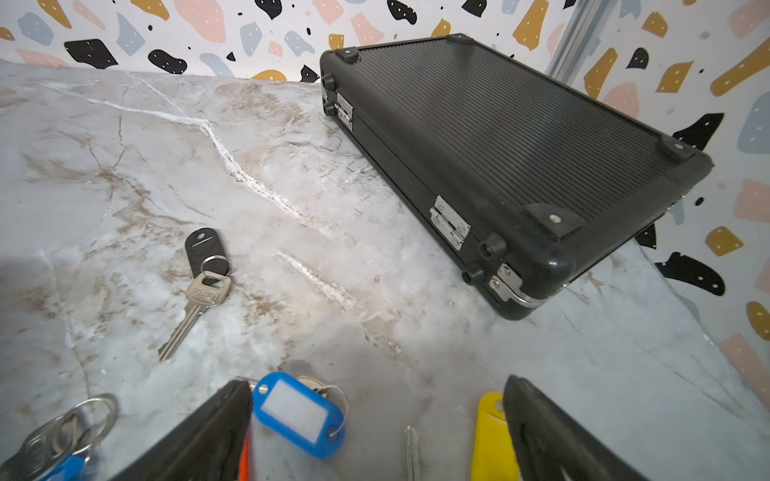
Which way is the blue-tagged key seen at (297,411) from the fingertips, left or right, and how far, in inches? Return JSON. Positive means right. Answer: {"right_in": -1.6}
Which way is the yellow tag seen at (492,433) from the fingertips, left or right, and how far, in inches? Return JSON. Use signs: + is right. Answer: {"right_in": 2.2}
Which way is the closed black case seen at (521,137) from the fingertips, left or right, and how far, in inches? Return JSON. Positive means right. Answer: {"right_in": 4.0}
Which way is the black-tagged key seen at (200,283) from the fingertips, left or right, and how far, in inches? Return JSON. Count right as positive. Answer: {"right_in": -4.6}
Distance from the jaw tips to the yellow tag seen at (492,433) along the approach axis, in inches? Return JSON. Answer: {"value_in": 0.8}
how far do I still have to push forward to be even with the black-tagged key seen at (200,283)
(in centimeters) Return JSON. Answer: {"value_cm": 8.2}
